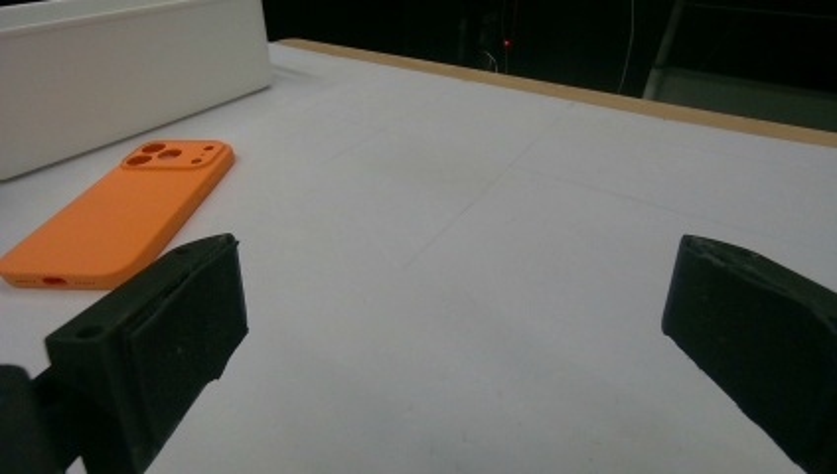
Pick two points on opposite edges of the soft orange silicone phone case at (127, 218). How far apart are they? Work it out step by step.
True span ≈ 14.7 cm
Edges: (40, 288), (222, 142)
Span in pixels = √((222 − 40)² + (288 − 142)²) = 233 px
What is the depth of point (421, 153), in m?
0.333
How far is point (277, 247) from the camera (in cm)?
24.4
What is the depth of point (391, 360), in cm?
18.3
